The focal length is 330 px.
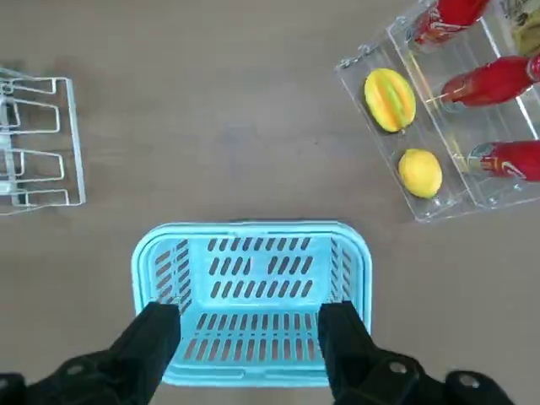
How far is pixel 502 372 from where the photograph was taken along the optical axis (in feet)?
2.082

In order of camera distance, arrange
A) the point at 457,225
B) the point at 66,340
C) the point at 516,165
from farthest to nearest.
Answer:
the point at 66,340
the point at 457,225
the point at 516,165

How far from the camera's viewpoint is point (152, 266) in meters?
0.459

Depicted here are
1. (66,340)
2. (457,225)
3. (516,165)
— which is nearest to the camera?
(516,165)

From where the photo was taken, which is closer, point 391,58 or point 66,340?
point 391,58

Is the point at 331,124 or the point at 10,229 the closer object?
the point at 331,124

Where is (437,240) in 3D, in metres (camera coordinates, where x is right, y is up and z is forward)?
(0.304, -0.064, 0.599)

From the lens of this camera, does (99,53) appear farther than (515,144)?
Yes

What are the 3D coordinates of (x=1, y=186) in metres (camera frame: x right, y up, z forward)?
(-0.380, 0.028, 0.453)

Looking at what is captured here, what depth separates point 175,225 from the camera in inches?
17.00

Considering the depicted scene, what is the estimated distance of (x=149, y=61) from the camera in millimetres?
569

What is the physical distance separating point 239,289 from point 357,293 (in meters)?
0.258

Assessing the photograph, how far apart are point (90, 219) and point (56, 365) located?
12.63 inches

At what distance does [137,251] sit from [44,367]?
0.461 metres

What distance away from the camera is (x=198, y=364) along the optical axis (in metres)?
0.478

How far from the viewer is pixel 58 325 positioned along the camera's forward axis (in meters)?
0.651

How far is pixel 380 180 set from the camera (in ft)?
1.924

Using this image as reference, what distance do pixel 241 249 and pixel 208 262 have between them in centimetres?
6.8

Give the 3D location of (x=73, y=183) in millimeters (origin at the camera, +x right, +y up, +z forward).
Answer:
(-372, 42, 607)

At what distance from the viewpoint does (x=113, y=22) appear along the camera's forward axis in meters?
0.561

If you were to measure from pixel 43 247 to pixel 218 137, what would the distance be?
1.327 feet

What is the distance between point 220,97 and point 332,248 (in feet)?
1.089

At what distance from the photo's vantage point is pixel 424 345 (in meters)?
0.632
